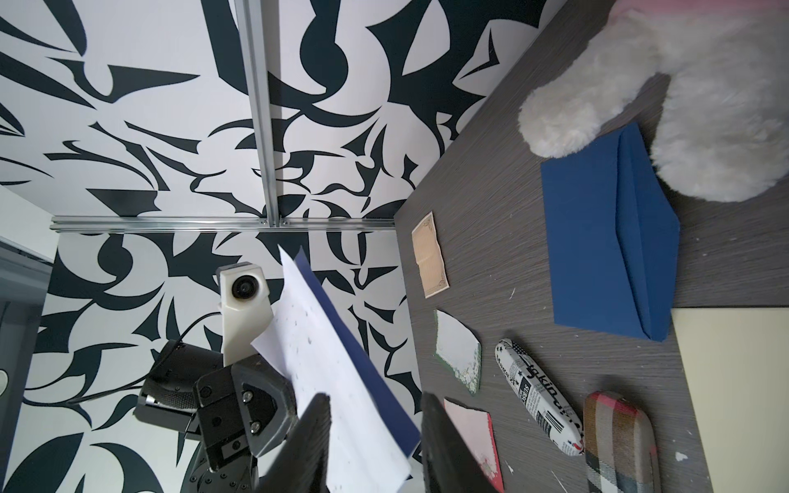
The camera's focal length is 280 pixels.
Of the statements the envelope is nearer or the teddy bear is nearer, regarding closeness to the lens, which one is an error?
The envelope is nearer
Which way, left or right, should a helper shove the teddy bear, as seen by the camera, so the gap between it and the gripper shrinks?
Left
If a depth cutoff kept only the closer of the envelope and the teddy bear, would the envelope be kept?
No
